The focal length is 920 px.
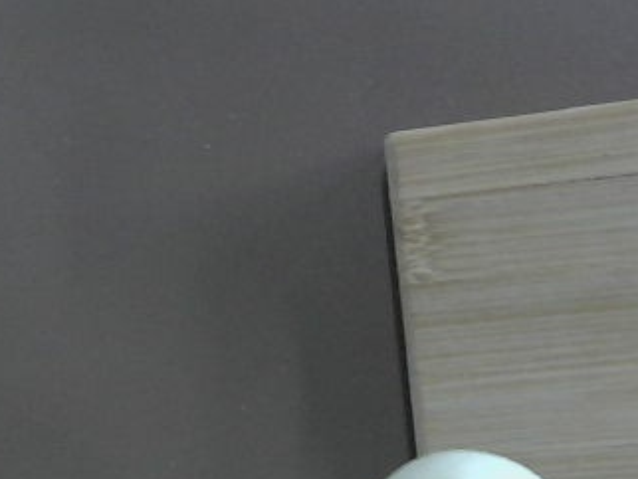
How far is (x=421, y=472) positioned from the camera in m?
0.168

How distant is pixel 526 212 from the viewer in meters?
0.250

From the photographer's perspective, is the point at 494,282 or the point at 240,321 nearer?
the point at 494,282

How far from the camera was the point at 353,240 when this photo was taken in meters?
0.281

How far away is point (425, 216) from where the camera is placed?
10.06 inches

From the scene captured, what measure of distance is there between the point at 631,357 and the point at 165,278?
14.2cm

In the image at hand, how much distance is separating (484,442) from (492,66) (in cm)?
11.0

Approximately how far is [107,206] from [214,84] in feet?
0.170

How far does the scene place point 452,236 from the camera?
253mm

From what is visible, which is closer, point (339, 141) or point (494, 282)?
point (494, 282)

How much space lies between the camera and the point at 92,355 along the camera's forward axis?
0.298 meters

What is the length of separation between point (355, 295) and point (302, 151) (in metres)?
0.048

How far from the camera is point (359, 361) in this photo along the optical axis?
279 mm

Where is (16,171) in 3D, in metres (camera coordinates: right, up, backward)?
(-0.098, 0.023, -0.305)

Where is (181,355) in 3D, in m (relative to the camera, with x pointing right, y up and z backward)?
(-0.042, -0.035, -0.292)

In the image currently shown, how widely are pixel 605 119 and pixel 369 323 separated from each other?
0.302ft

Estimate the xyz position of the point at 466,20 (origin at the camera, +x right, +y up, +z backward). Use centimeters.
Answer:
(4.5, 6.7, -27.5)

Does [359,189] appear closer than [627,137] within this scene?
No

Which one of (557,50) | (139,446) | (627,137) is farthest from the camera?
(139,446)

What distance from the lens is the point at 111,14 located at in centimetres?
29.9

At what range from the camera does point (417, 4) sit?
27.9 centimetres

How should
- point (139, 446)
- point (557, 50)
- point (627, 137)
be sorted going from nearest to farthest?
point (627, 137)
point (557, 50)
point (139, 446)

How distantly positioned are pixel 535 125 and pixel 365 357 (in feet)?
0.282
